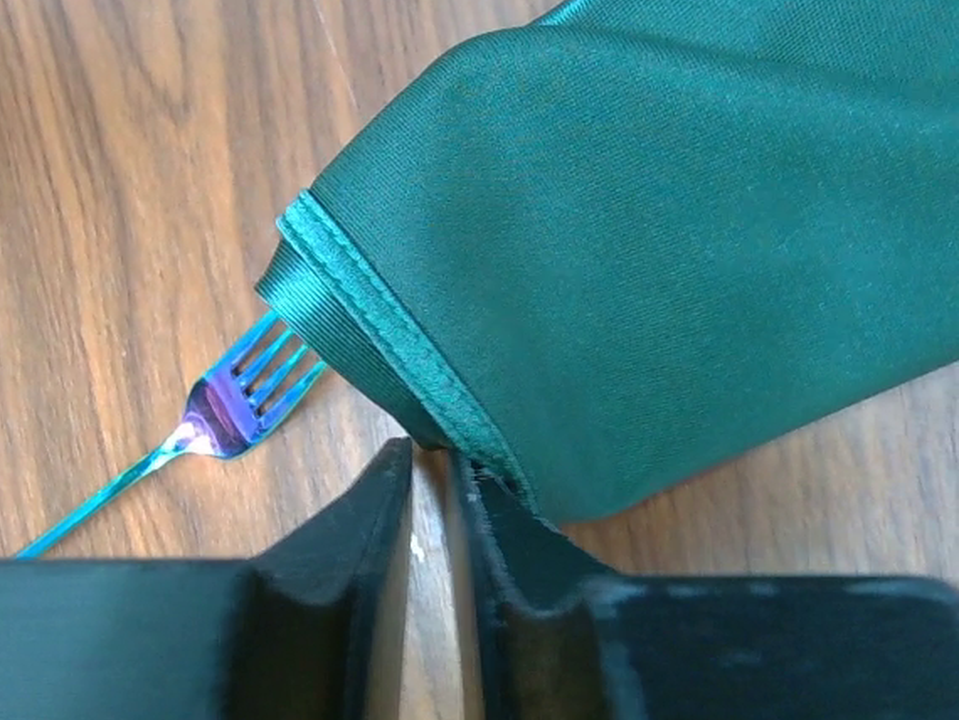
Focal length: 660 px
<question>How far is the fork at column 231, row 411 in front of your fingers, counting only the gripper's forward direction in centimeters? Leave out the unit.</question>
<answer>2.0</answer>
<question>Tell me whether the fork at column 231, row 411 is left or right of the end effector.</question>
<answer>left</answer>
